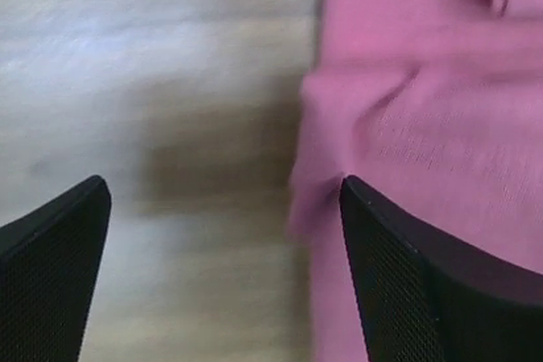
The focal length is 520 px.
Suppose you drive the end effector forward by 3cm. Would you still come up short of the pink cloth @ 508,130? Answer yes or no.
No.
Horizontal alignment with the pink cloth @ 508,130 requires moving which way, left or right?
Right.
